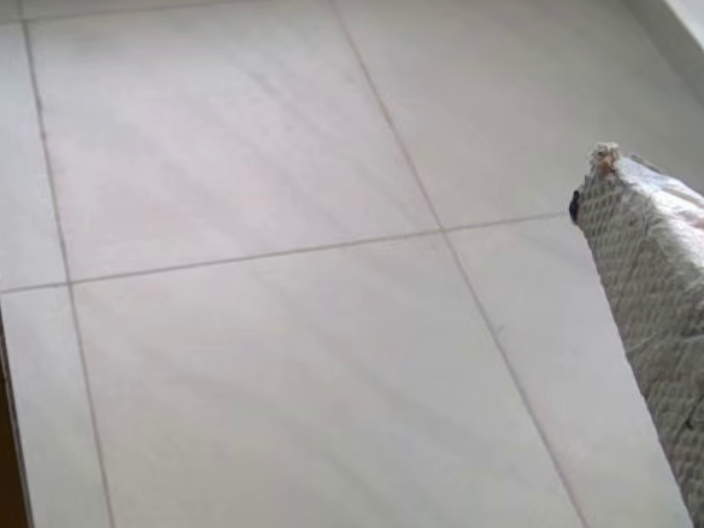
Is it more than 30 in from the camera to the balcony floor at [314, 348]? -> Yep
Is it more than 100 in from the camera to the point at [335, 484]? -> Nope
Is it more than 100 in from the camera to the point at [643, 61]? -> Nope
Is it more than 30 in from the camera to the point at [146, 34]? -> Yep
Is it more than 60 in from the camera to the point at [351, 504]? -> Nope
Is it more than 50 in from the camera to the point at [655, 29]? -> Yep
